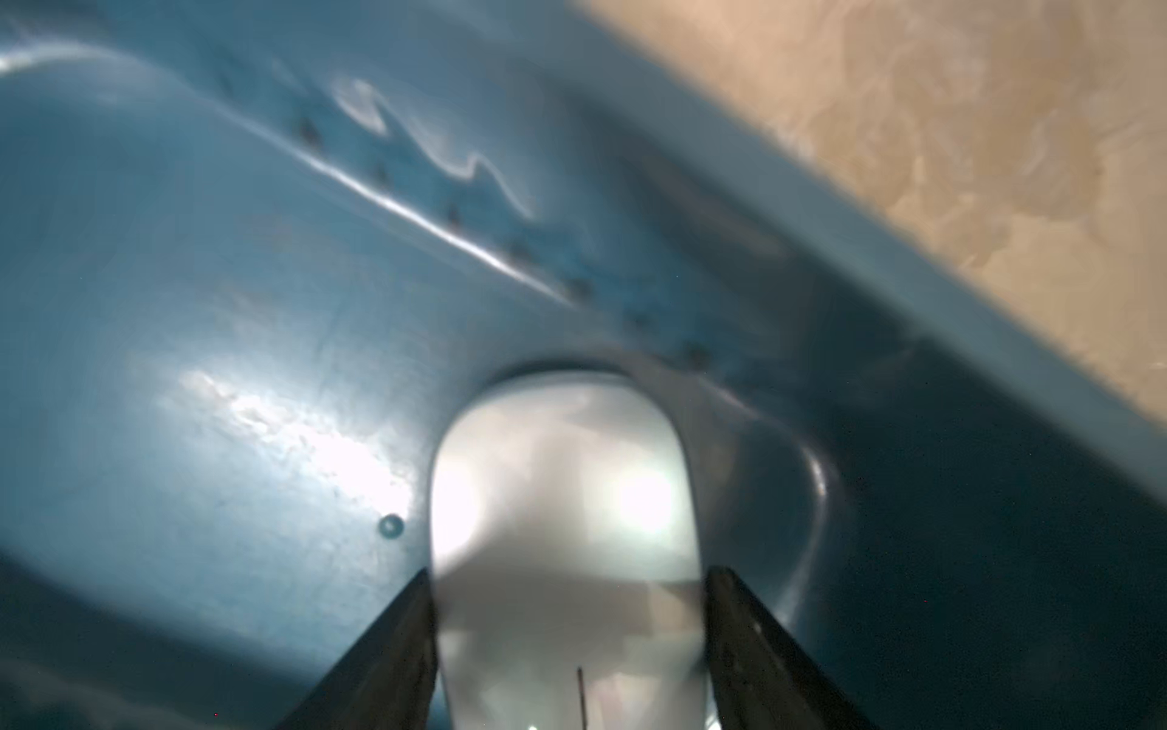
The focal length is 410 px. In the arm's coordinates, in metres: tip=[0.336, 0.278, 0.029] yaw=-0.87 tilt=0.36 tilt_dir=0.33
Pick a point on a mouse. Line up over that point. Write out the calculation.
Mouse: at (569, 499)
Where the gripper would land: (579, 595)
Gap right in the picture ≈ -0.004 m
Gap up in the picture ≈ 0.025 m
Picture right, in the arm's axes = (cos(yaw), sin(yaw)) = (cos(-0.87), sin(-0.87)) = (0.645, -0.764)
Picture up, in the arm's axes = (-sin(yaw), cos(yaw)) = (0.764, 0.645)
Move = gap right × picture right + gap up × picture up = -0.004 × (0.645, -0.764) + 0.025 × (0.764, 0.645) = (0.017, 0.019) m
Goal = tip + move = (0.336, 0.278) + (0.017, 0.019) = (0.353, 0.297) m
Distance to move = √(0.017² + 0.019²) = 0.025 m
Lined up to begin with (within 0.02 m)? 0.025 ≥ 0.02, so no
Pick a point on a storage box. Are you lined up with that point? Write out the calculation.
Storage box: at (189, 266)
Where the gripper would land: (579, 595)
Gap right in the picture ≈ -0.083 m
Gap up in the picture ≈ 0.069 m
Picture right, in the arm's axes = (cos(yaw), sin(yaw)) = (cos(-0.87), sin(-0.87)) = (0.645, -0.764)
Picture up, in the arm's axes = (-sin(yaw), cos(yaw)) = (0.764, 0.645)
Move = gap right × picture right + gap up × picture up = -0.083 × (0.645, -0.764) + 0.069 × (0.764, 0.645) = (-0.001, 0.108) m
Goal = tip + move = (0.336, 0.278) + (-0.001, 0.108) = (0.335, 0.386) m
Distance to move = √((-0.001)² + 0.108²) = 0.108 m
Lined up (within 0.02 m)? 0.108 ≥ 0.02, so no
